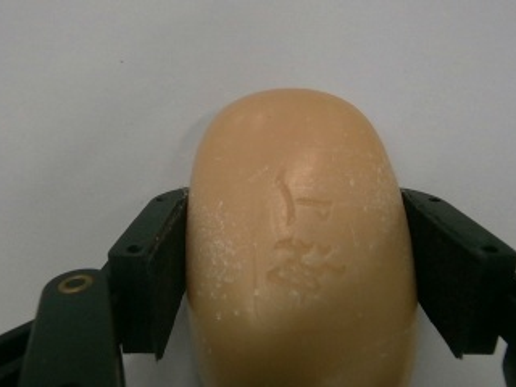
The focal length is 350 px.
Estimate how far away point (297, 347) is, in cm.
6.8
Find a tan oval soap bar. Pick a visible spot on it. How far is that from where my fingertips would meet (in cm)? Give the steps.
Where the fingertips would meet: pixel (286, 216), depth ≈ 11.4 cm
Tan oval soap bar: pixel (302, 282), depth ≈ 7.0 cm
Forward = object depth − fingertip depth = 7.0 − 11.4 = -4.4 cm
Right of the fingertips ≈ 0.0 cm
Down from the fingertips ≈ 1.0 cm
Total distance = √(forward² + right² + down²) = √((-4.4)² + 0.0² + 1.0²) = 4.5 cm
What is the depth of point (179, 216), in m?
0.08
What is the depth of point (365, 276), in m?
0.07
